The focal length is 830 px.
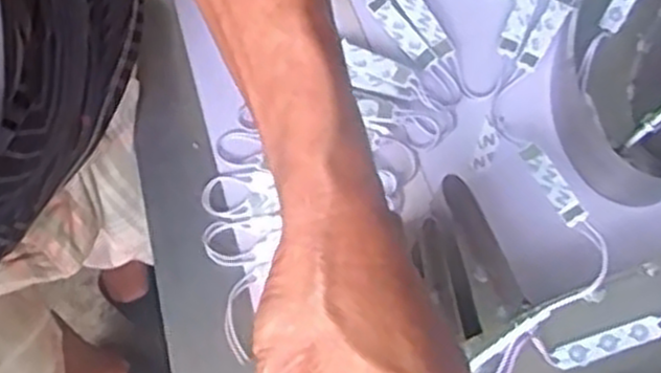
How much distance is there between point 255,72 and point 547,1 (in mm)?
269

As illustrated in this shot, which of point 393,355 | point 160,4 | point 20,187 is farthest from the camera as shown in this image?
point 160,4

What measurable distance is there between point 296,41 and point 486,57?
23.2 centimetres

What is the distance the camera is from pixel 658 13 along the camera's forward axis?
1.681 ft

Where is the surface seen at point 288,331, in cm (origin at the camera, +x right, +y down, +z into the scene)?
(-1.5, 5.2, 30.0)

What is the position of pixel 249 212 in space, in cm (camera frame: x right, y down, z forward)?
(-4.7, 1.5, 47.6)

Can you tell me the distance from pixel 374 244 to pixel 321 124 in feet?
0.15

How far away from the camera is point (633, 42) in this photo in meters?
0.51

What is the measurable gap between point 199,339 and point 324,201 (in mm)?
204

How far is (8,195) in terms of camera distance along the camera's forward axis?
34.7 cm

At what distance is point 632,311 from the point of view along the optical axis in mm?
459

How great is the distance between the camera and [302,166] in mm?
298

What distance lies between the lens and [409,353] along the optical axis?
0.973 feet

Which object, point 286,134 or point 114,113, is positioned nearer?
point 286,134

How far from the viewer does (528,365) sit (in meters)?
0.45

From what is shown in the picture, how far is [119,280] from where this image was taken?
1122mm

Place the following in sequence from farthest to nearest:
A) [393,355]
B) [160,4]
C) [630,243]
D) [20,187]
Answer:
[160,4] → [630,243] → [20,187] → [393,355]

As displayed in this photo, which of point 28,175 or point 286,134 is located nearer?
point 286,134

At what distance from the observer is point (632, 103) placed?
499mm

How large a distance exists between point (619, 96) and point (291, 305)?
29.2 cm

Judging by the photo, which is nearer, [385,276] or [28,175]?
[385,276]

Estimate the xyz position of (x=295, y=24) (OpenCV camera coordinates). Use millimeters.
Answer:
(-13, -58, 298)

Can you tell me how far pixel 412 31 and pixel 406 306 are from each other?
248 millimetres
